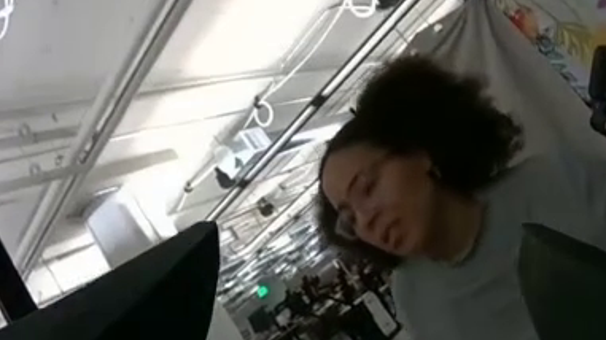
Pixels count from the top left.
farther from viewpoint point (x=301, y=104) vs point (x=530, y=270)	Point (x=301, y=104).
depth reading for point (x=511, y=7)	2.32 meters.
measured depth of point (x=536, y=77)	2.12 meters.
